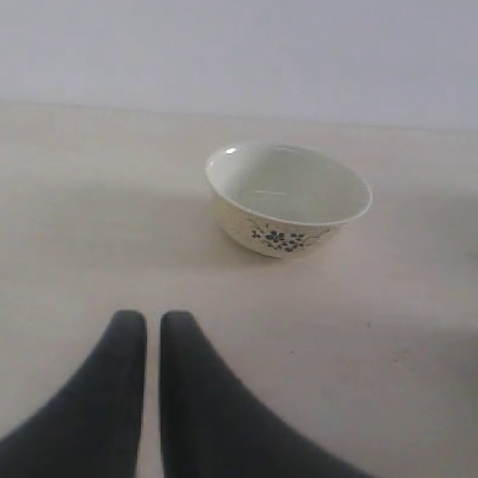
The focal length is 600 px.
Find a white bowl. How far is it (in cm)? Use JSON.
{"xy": [288, 199], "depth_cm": 51.8}
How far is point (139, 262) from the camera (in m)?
0.446
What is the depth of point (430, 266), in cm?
47.0
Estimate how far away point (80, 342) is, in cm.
37.4
